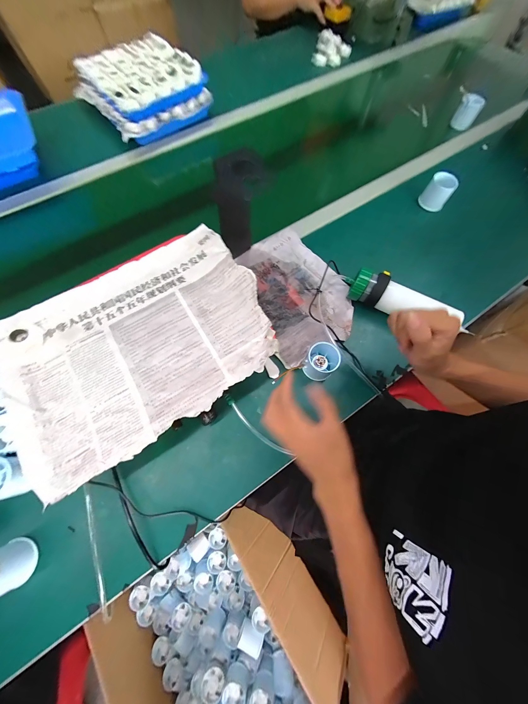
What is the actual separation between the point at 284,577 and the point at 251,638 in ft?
0.444

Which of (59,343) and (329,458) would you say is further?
(59,343)

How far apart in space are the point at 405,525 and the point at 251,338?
31.9 centimetres

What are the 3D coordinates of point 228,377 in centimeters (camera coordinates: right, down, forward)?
(-4.8, 3.4, 31.4)

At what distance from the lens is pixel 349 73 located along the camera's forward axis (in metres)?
0.753

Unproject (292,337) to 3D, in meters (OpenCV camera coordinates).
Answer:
(0.052, -0.027, 0.426)

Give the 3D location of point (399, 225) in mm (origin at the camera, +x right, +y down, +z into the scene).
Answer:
(349, -328, 608)

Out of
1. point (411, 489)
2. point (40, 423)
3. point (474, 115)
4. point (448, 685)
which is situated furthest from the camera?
point (474, 115)

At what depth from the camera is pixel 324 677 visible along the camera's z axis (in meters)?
0.511

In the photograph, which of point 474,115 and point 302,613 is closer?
point 302,613

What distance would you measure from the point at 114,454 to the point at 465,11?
5.734 ft

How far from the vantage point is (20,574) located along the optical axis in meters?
0.302

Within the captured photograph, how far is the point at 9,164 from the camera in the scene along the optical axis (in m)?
0.543

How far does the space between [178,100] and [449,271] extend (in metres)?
0.839

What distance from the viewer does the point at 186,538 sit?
332 millimetres

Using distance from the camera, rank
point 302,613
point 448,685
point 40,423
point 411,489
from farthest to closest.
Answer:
point 302,613 → point 411,489 → point 40,423 → point 448,685

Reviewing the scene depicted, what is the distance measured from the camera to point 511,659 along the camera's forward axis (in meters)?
0.208

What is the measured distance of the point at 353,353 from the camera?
0.428 meters

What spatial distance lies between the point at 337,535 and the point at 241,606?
2.084ft

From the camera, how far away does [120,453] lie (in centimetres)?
28.1

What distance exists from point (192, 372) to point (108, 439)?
5.03 inches

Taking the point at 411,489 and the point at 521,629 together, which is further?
the point at 411,489

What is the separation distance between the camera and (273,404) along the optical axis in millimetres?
299
